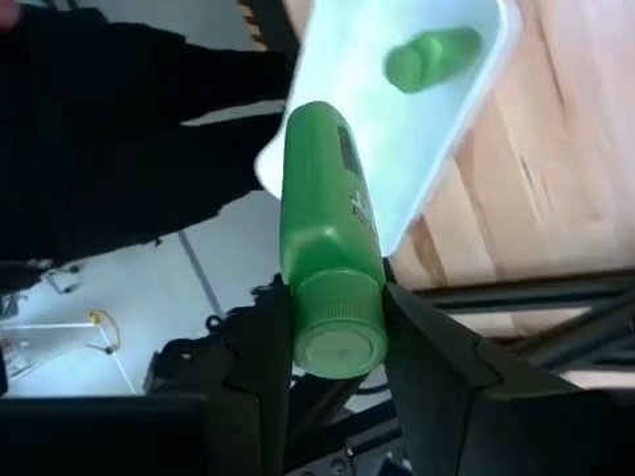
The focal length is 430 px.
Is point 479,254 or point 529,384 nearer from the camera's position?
point 529,384

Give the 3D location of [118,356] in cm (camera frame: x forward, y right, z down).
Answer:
(266.6, -125.6, 74.6)

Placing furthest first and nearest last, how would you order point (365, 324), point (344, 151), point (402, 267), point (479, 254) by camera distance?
point (402, 267) > point (479, 254) > point (344, 151) > point (365, 324)

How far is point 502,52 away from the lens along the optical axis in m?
0.262

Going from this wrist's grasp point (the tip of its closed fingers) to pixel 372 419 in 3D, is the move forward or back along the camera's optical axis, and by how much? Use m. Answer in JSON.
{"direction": "forward", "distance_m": 0.156}

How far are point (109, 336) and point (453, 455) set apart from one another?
9.558ft

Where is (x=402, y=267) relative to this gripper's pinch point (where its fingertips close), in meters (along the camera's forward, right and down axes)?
(0.315, 0.076, 0.011)

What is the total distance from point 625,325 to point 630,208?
84 mm

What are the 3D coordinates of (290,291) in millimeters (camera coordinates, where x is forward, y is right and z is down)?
(100, -6, 12)

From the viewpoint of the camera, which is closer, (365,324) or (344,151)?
(365,324)

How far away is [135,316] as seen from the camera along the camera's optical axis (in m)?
2.560

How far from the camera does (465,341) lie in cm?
7.5

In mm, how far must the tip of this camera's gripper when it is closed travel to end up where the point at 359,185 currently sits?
38

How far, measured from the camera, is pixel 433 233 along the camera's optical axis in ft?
1.277

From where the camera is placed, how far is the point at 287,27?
38.9cm

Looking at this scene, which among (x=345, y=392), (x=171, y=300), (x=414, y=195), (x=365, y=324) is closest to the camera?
(x=365, y=324)

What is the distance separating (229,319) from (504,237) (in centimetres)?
37.6

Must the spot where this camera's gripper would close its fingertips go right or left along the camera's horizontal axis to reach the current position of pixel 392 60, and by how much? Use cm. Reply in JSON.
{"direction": "right", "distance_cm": 3.5}

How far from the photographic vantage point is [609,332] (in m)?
0.259

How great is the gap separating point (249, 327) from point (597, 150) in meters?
0.299

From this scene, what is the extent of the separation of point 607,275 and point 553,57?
0.159m

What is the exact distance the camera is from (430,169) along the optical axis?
278mm

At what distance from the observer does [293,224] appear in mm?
111

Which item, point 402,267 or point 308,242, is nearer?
point 308,242

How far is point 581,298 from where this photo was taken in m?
0.318

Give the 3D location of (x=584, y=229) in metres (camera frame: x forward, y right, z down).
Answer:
(0.315, 0.192, -0.006)
